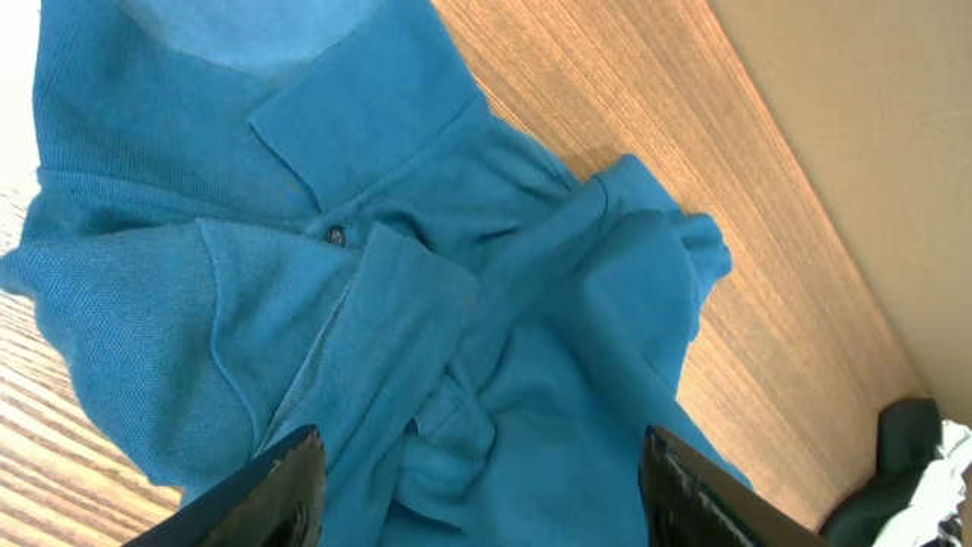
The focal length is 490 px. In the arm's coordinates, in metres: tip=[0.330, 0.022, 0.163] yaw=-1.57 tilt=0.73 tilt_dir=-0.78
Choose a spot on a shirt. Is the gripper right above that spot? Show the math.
Shirt: at (378, 260)
Spot straight below the gripper: (310, 360)
Error right in the image ~ 0.033 m
Error up in the image ~ 0.046 m
Image right, in the arm's axes = (cos(yaw), sin(yaw)) = (cos(-1.57), sin(-1.57)) = (0.001, -1.000)
Image up, in the arm's axes = (-sin(yaw), cos(yaw)) = (1.000, 0.001)
Move = error right * image right + error up * image up = 0.033 * (0.001, -1.000) + 0.046 * (1.000, 0.001) = (0.046, -0.033) m
Target = tip + move = (0.330, 0.022) + (0.046, -0.033) = (0.376, -0.011) m
Length of the move = sqrt(0.046**2 + (-0.033)**2) = 0.057 m
Lined up (within 0.02 m)? 0.057 >= 0.02, so no
